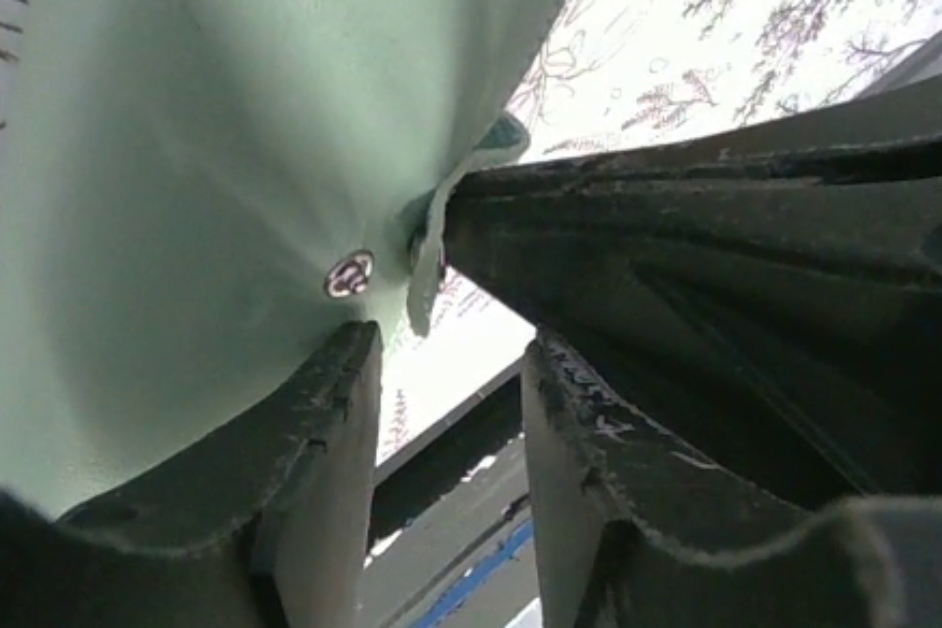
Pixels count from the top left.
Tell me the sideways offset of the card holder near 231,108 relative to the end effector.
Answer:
About 23 millimeters left, I think.
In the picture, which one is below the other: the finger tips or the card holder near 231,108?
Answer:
The finger tips appear below the card holder near 231,108 in the picture.
